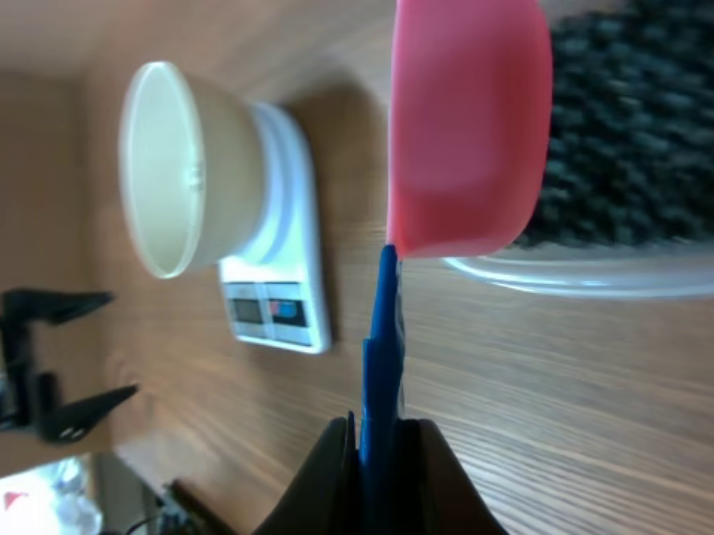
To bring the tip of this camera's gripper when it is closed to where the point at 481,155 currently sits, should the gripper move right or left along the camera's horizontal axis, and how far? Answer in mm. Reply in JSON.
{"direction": "right", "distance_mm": 22}

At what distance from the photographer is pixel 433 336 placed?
32.0cm

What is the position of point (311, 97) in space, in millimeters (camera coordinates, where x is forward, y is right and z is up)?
(399, -37, 140)

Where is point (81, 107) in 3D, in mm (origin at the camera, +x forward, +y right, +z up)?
(990, -549, 320)

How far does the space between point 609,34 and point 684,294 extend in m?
0.114

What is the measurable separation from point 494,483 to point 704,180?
0.215 m

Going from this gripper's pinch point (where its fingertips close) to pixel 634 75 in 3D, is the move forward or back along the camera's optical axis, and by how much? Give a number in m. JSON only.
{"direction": "forward", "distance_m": 0.074}

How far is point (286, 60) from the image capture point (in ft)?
1.386

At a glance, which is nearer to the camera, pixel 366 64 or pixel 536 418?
pixel 536 418

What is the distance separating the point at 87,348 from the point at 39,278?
0.174 metres

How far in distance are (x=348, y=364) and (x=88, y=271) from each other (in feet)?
2.855

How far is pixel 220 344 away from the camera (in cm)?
58.2

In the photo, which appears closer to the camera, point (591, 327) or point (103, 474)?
point (591, 327)

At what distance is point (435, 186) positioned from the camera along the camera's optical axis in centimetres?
10.6

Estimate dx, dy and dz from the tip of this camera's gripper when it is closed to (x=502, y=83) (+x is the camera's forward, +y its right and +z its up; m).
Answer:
(0.010, 0.026, 0.075)

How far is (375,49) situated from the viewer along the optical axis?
33.6 centimetres

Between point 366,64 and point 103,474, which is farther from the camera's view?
point 103,474

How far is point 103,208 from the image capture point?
0.931m

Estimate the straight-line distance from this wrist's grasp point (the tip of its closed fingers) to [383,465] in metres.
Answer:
0.019

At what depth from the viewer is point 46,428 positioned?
418 mm

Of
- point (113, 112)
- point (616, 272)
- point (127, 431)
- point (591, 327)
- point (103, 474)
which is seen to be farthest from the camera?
point (103, 474)

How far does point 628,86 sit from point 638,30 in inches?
0.75

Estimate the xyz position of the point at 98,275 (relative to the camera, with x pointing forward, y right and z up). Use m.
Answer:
(1.013, -0.525, -0.017)

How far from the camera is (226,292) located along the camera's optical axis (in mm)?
506

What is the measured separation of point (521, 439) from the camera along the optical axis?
275 millimetres

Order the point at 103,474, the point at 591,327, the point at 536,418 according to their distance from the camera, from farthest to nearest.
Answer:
1. the point at 103,474
2. the point at 536,418
3. the point at 591,327

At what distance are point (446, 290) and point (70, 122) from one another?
1.025 metres
